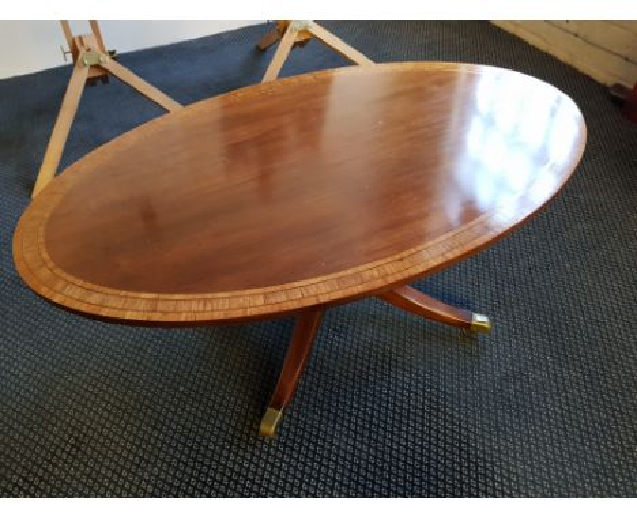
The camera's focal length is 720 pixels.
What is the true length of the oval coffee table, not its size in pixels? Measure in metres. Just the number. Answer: 1.11
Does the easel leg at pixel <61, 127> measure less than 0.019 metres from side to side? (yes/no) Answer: No.
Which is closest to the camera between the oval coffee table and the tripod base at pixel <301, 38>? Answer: oval coffee table
